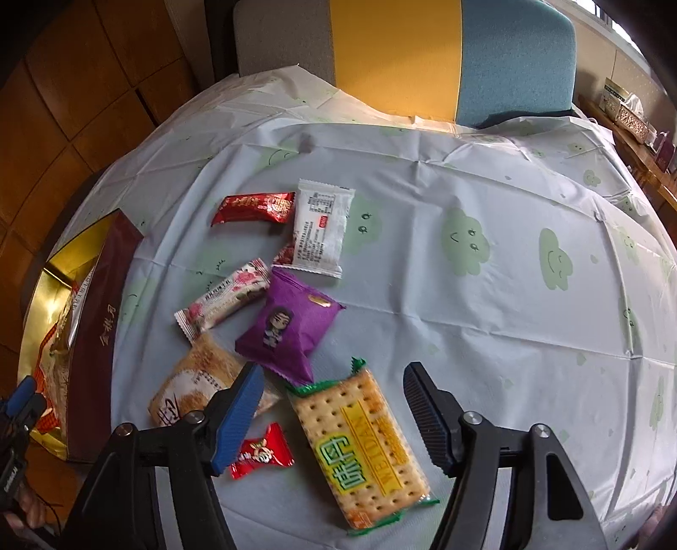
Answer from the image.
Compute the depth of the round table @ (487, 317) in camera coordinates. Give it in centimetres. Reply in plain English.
Relative to the camera, the round table @ (487, 317) sits at a depth of 16.2 centimetres.

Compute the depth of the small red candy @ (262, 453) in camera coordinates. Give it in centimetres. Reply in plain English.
Relative to the camera, the small red candy @ (262, 453) sits at a depth of 12.8 centimetres.

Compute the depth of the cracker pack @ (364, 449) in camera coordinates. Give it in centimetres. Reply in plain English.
Relative to the camera, the cracker pack @ (364, 449) sits at a depth of 12.1 centimetres.

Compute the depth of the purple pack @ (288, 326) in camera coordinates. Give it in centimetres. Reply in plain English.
Relative to the camera, the purple pack @ (288, 326) sits at a depth of 14.7 centimetres.

